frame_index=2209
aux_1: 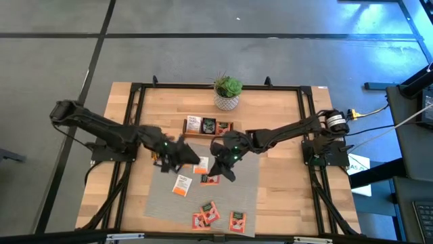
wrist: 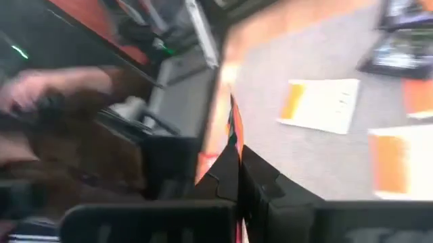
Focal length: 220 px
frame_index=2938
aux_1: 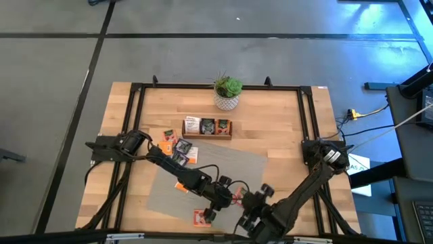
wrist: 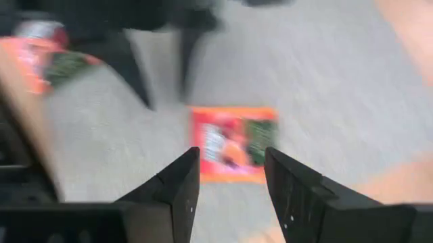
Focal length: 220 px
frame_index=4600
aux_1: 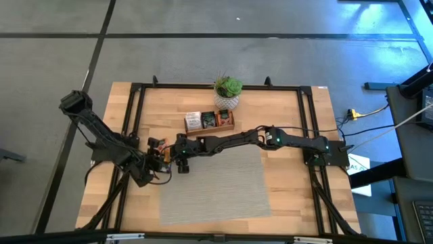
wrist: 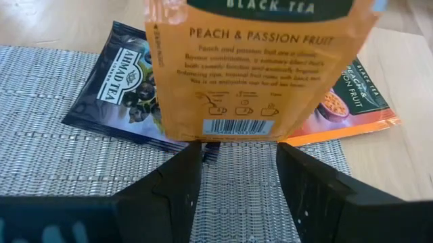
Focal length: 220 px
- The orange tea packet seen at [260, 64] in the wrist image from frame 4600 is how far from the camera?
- It's roughly 6.6 centimeters from the lens.
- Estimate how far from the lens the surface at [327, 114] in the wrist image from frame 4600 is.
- 12.4 centimeters from the camera.
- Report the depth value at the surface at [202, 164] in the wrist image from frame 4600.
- Depth: 10.4 centimeters.
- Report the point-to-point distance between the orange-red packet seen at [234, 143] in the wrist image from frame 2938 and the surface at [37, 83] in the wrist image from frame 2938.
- Looks like 18.9 centimeters.
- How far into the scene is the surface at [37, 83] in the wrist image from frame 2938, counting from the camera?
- I'd say 20.0 centimeters.
